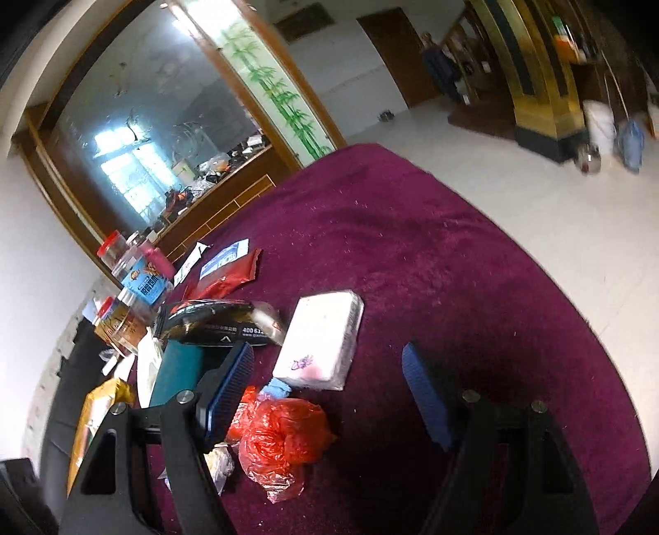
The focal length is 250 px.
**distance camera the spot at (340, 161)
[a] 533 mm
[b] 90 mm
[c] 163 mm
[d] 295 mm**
[a]

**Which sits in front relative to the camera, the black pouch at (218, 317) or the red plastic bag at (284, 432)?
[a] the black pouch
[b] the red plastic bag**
[b]

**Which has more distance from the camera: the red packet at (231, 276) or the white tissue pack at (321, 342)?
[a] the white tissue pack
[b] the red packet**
[b]

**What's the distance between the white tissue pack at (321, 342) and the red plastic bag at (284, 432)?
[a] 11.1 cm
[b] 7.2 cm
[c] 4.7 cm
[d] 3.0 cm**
[b]

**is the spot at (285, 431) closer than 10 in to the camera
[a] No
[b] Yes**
[b]

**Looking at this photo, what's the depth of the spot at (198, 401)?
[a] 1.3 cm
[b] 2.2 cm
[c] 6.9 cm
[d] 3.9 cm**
[c]

